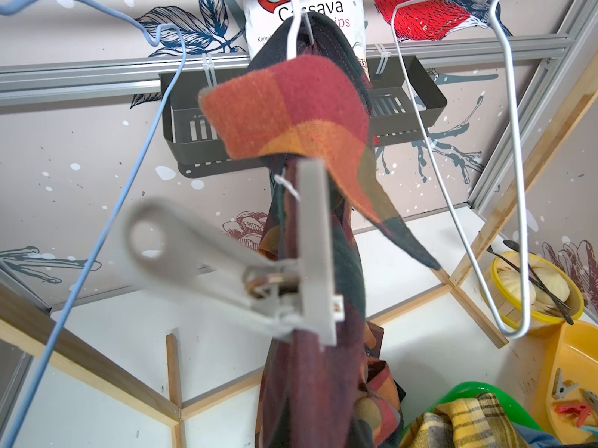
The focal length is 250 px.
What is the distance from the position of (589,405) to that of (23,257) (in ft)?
3.45

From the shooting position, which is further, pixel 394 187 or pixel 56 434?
pixel 394 187

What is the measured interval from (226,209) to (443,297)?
0.53m

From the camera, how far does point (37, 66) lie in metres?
0.33

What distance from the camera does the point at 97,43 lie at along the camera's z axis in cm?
35.2

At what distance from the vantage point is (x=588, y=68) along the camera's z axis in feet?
0.89

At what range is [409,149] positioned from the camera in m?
0.65

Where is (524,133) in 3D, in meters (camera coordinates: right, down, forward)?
(0.593, -0.223, 0.629)

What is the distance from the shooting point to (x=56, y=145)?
0.42 metres

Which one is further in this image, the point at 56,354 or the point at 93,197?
the point at 93,197

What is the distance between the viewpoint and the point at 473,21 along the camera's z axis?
0.47 metres

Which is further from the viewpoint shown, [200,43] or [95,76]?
[200,43]

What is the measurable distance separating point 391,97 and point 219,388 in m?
0.57

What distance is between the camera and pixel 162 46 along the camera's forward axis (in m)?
0.38

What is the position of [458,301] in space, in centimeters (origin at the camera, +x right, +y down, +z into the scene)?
(36.0, 16.3, 55.5)

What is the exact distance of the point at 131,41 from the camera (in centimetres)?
36.1

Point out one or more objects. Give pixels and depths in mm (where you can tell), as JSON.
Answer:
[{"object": "yellow tray", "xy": [573, 349], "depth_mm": 476}, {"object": "white hanger", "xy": [294, 36]}, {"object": "whitish-grey clothespin", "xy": [316, 252]}]

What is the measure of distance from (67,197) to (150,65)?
0.964 ft
